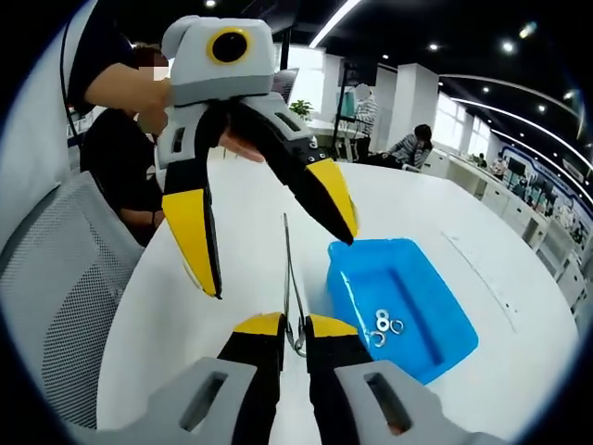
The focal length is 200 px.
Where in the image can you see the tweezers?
(286, 268)

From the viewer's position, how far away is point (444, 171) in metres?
2.28

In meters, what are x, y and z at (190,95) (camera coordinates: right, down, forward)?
(-0.075, -0.090, 0.099)

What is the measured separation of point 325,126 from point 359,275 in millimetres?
2258

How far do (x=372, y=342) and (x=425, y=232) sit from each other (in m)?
0.29

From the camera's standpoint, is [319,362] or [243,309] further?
[243,309]

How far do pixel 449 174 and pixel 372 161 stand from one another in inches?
56.24

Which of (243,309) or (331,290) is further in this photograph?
(331,290)

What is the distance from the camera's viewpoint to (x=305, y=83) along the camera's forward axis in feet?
11.13

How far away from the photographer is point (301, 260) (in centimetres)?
26.1

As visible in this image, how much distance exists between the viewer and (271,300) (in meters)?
0.20

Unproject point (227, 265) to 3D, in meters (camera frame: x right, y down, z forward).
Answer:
(-0.091, 0.051, 0.239)

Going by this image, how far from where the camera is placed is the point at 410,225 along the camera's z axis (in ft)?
1.21

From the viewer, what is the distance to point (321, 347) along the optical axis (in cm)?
7.3

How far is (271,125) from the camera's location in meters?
0.12

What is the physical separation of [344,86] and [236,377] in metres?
2.06

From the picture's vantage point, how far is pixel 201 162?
91 mm

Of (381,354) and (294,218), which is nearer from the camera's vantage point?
(381,354)
